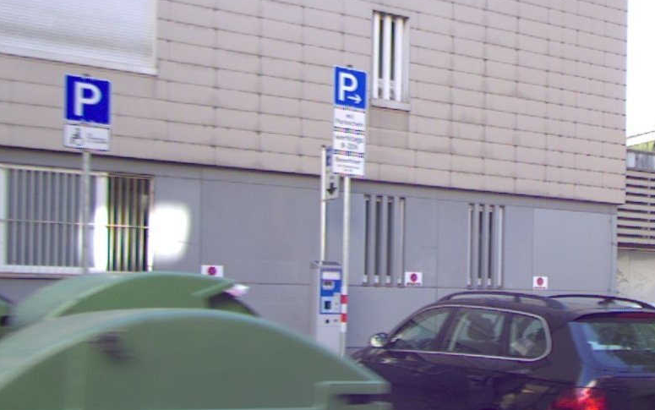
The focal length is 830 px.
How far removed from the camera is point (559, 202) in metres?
14.3

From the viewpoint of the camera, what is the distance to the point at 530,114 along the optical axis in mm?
14085

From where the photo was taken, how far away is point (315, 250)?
1197 centimetres

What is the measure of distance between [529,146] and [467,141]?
123 cm

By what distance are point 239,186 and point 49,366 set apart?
10.4 meters

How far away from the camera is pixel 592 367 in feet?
17.4

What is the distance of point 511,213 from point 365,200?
2692mm

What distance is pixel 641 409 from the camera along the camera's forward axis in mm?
5298

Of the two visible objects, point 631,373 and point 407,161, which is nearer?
point 631,373

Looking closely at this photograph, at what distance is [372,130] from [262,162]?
1826 mm

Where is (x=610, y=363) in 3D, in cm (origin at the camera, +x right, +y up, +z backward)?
(194, -104, -544)

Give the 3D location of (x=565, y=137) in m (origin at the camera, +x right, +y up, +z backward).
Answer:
(4.20, 1.17, -14.36)

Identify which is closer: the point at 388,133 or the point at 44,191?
the point at 44,191

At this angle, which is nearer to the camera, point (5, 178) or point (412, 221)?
point (5, 178)

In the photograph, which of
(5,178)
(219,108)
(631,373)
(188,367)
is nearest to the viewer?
(188,367)

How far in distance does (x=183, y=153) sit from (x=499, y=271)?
545 cm

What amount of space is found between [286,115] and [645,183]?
23.2 feet

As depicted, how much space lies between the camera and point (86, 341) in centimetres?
198

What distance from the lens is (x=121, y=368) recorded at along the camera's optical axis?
201cm

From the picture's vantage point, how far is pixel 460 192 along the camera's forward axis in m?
13.6

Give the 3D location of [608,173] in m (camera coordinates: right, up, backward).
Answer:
(5.09, 0.58, -14.69)

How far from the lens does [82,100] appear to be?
8.44 m

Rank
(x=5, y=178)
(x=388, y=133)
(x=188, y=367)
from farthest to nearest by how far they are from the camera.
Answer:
(x=388, y=133), (x=5, y=178), (x=188, y=367)
